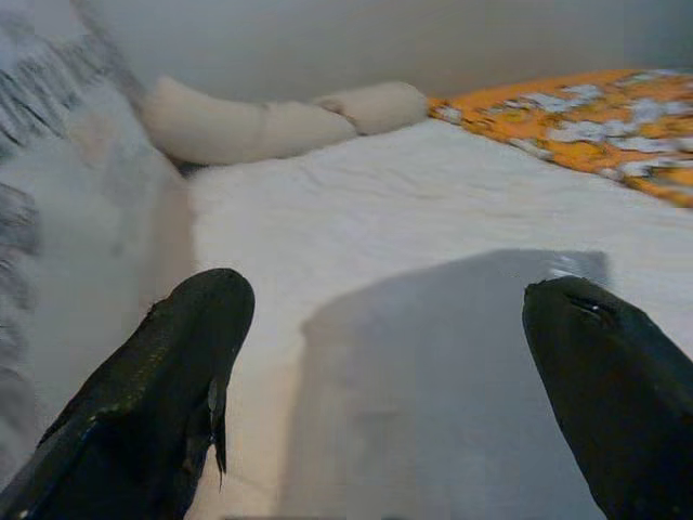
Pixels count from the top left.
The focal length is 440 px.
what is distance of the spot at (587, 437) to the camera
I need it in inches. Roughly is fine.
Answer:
3 in.
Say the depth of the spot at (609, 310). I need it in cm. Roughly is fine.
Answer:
Depth: 8 cm.
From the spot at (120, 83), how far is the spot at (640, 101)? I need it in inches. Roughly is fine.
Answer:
Just about 47 in.
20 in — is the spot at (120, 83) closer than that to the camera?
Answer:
no
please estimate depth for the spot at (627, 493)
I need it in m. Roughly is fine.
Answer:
0.07 m.
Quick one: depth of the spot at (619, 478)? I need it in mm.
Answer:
69 mm, roughly.
